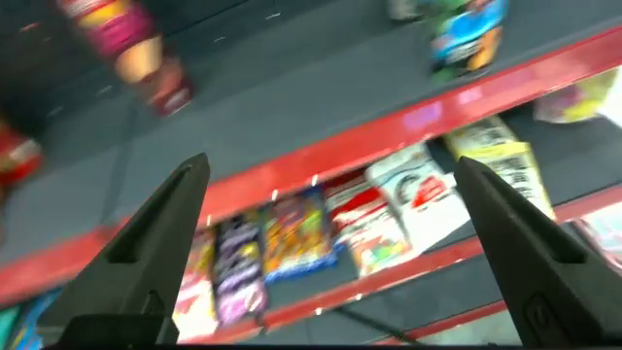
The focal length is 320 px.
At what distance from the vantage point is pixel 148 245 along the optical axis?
83mm

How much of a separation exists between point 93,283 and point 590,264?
116 millimetres

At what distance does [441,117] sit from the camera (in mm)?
320

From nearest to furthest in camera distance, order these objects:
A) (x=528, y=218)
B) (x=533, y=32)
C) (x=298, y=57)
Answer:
1. (x=528, y=218)
2. (x=533, y=32)
3. (x=298, y=57)

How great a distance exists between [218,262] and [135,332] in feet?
2.359

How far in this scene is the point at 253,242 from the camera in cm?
73.2

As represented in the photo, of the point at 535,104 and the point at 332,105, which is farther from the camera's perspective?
the point at 535,104

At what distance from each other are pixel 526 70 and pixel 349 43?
8.18 inches

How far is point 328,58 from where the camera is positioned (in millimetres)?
410

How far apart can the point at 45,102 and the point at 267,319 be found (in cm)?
56.7

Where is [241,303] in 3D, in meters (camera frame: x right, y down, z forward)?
(-0.144, 0.252, 0.661)

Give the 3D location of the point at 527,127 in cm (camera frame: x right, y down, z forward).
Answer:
(49.4, -12.6, 71.8)

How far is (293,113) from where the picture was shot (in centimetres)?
36.3

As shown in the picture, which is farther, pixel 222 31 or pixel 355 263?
pixel 355 263

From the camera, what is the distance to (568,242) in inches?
3.27

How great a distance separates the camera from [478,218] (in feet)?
0.357

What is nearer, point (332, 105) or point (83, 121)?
point (332, 105)

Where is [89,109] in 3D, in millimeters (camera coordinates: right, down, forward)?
(-381, -127, 542)

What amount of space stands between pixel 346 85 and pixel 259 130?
0.371 feet

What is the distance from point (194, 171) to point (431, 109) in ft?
0.892

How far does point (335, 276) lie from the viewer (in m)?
0.647

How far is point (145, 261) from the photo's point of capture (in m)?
0.078

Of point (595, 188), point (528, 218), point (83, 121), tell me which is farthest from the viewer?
point (595, 188)
